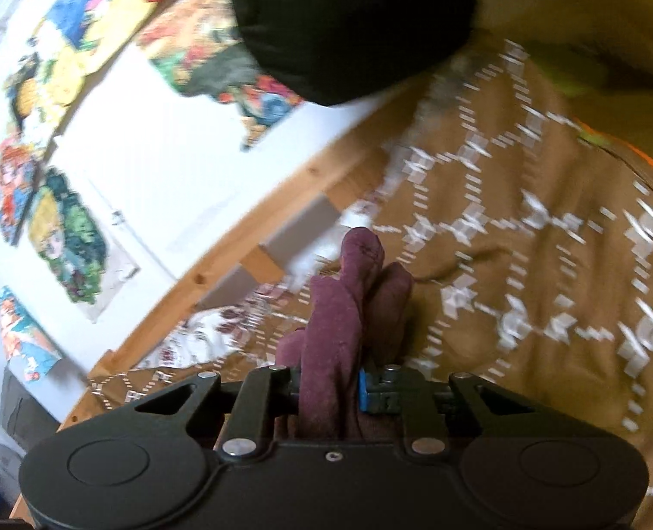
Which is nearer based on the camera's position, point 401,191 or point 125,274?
point 401,191

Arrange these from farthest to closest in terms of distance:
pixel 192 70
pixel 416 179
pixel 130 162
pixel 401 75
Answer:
pixel 130 162, pixel 192 70, pixel 416 179, pixel 401 75

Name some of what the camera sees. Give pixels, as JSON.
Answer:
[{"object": "maroon garment", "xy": [348, 315]}]

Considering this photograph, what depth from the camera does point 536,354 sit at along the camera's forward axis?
0.16 metres

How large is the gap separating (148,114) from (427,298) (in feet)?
1.98

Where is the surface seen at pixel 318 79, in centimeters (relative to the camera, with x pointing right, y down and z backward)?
(-0.8, -17.1, -26.1)

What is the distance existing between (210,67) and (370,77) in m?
0.39

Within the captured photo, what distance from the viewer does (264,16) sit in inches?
8.57

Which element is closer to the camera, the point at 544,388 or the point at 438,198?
the point at 544,388

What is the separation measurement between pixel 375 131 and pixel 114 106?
21.03 inches

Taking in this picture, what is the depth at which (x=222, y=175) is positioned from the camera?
1.866ft

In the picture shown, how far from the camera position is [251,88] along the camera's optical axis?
0.51 metres

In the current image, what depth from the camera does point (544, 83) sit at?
17.4 cm

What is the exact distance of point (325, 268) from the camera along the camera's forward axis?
409 mm

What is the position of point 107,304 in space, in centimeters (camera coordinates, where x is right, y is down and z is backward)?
(-55.1, 9.3, -66.6)

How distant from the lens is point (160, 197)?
1.910 feet

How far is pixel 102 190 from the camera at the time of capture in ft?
1.87

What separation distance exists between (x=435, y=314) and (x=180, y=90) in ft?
1.91
